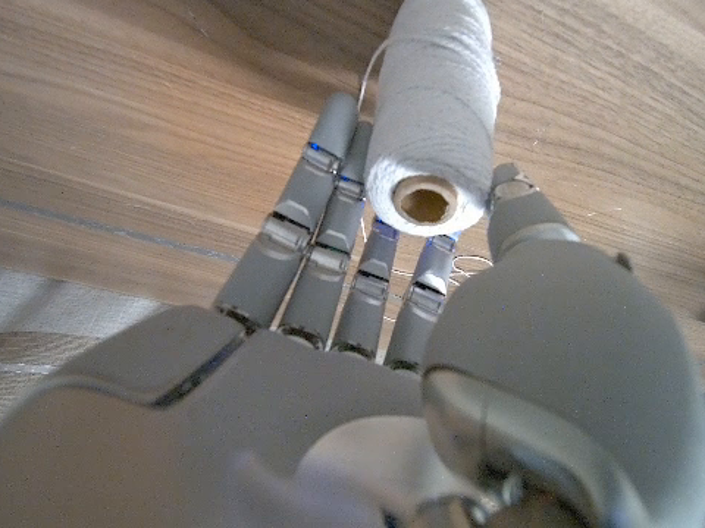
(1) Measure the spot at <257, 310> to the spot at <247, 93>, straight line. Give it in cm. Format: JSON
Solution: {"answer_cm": 16.9}
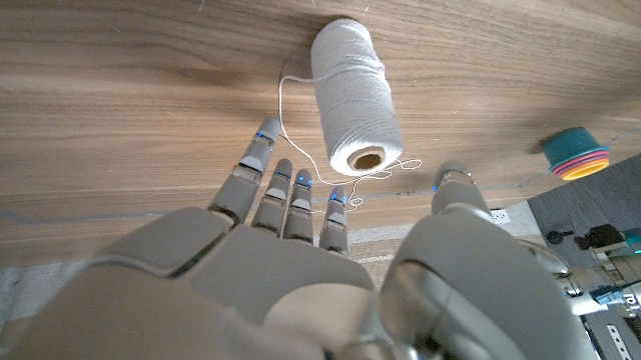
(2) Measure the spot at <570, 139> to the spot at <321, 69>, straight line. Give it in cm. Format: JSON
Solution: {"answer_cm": 49.8}
